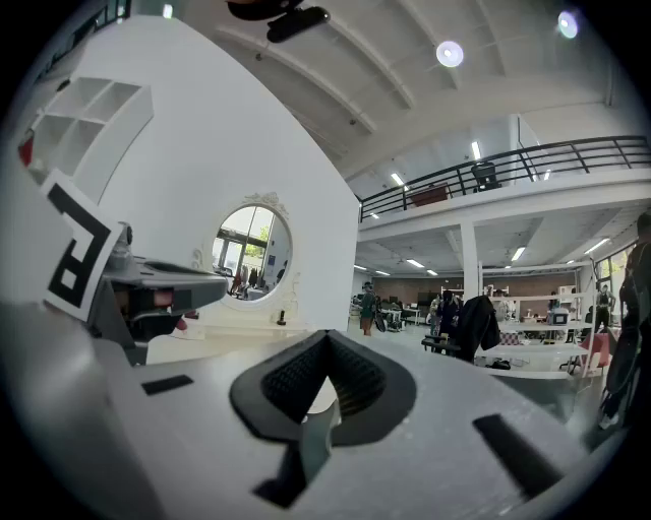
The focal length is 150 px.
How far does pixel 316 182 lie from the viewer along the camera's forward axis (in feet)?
3.824

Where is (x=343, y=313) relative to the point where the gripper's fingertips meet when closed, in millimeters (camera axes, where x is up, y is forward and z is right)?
(-445, 1203, 144)

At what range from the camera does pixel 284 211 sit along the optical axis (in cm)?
94.6

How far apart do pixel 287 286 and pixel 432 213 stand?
2.803 m

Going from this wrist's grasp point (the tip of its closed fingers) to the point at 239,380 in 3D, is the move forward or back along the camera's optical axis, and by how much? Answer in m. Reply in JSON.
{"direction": "back", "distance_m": 0.058}

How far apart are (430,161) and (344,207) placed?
428.0 cm

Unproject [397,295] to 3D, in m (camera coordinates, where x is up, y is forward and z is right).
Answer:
(-1.543, 5.862, 2.840)

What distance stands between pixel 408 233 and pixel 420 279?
373.7 cm

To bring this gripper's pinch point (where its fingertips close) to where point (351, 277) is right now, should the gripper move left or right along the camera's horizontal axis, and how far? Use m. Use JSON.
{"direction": "right", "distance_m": 0.227}

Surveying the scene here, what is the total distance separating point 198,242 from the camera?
0.635m

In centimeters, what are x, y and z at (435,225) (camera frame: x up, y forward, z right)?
(56.4, 237.0, 192.3)

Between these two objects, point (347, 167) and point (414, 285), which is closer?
point (347, 167)

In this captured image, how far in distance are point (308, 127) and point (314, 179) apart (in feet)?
12.681

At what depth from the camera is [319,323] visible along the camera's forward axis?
1.110m

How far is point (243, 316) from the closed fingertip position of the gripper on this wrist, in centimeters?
84.5

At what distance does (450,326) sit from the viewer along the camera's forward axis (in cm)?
229.5

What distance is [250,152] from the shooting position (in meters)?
0.807

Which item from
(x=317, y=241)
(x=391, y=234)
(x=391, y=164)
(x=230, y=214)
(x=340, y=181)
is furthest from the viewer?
(x=391, y=164)

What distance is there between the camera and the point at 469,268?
1829mm

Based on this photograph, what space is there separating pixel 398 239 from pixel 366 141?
3.242m

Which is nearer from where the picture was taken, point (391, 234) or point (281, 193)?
point (281, 193)

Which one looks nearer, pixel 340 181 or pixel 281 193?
pixel 281 193

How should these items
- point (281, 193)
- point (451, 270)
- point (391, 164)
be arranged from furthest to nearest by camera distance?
point (451, 270)
point (391, 164)
point (281, 193)

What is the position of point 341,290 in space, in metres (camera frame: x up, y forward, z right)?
(-0.290, 1.298, 0.115)

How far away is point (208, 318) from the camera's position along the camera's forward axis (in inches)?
24.41

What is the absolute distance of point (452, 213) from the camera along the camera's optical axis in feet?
7.078

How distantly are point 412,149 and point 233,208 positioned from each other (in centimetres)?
480.8
